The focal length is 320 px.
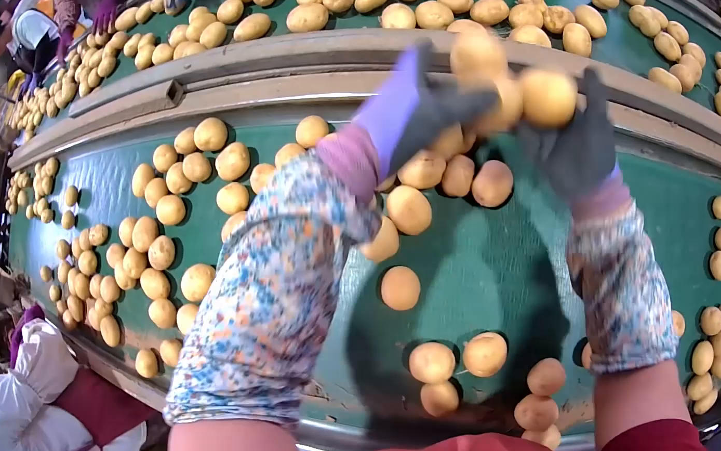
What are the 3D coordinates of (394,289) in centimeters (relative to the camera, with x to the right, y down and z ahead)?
(4.2, 8.1, 39.6)

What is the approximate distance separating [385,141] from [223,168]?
354 millimetres

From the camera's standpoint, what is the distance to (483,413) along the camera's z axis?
378 mm

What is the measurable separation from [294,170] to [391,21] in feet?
1.302

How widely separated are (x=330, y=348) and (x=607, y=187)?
15.91 inches

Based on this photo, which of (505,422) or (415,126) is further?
(505,422)

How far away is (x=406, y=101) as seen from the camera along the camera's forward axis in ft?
0.697

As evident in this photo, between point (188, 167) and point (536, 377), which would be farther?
point (188, 167)

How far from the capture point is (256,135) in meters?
0.507

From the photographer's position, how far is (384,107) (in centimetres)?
21.4

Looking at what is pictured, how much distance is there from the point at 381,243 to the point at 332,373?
0.679ft

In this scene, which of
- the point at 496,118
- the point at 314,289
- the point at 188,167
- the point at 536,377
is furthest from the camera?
the point at 188,167

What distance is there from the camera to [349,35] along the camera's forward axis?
39.7 centimetres

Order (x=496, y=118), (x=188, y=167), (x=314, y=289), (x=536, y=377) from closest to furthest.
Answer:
(x=314, y=289) → (x=496, y=118) → (x=536, y=377) → (x=188, y=167)

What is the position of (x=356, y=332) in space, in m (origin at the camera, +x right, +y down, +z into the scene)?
(-0.008, 0.152, 0.438)

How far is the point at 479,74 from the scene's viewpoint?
251mm

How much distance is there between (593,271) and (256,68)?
533 mm

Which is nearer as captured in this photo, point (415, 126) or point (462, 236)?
point (415, 126)

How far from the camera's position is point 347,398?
42.4 cm

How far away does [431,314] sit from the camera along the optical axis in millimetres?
416

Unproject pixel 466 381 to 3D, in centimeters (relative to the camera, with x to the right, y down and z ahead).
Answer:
(14.4, 21.7, 38.7)

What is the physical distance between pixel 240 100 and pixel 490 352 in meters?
0.527

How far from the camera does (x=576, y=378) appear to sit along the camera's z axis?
1.173 feet
